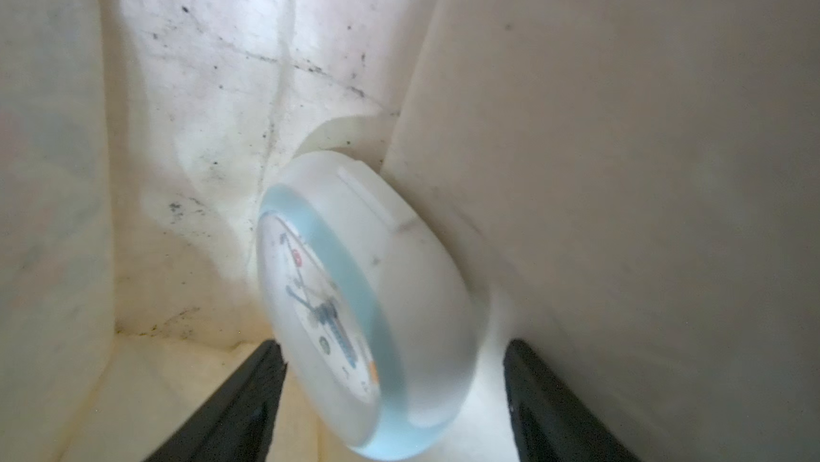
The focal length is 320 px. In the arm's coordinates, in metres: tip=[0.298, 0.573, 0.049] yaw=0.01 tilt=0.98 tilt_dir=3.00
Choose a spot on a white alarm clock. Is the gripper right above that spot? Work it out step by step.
White alarm clock: at (365, 293)
Going straight down, the gripper lands at: (400, 366)
Gap right in the picture ≈ -0.004 m
Gap up in the picture ≈ 0.025 m
Picture right, in the arm's axes = (cos(yaw), sin(yaw)) = (cos(0.01), sin(0.01)) = (1.000, 0.010)
Picture up, in the arm's axes = (-sin(yaw), cos(yaw)) = (-0.010, 1.000)
Move = gap right · picture right + gap up · picture up = -0.004 · (1.000, 0.010) + 0.025 · (-0.010, 1.000) = (-0.004, 0.025) m
New position = tip + move = (0.298, 0.573) + (-0.004, 0.025) = (0.294, 0.598) m
Distance to move = √((-0.004)² + 0.025²) = 0.025 m
Lined up (within 0.02 m)? 0.025 ≥ 0.02, so no
